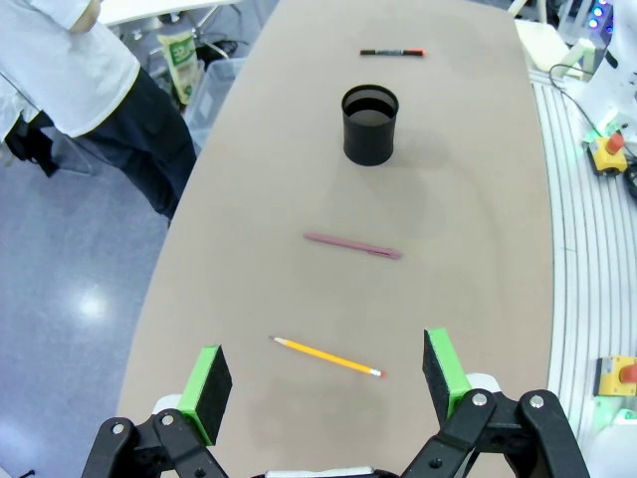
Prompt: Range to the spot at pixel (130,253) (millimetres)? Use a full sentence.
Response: The camera is separated from the spot at pixel (130,253) by 1620 millimetres.

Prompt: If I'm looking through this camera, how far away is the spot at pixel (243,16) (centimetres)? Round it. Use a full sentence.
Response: The spot at pixel (243,16) lies at roughly 225 centimetres from the camera.

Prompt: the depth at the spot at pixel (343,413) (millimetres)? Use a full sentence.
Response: Looking through the camera, the spot at pixel (343,413) is about 432 millimetres away.

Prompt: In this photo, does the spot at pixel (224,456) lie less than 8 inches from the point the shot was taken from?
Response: nope

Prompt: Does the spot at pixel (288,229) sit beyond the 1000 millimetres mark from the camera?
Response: nope

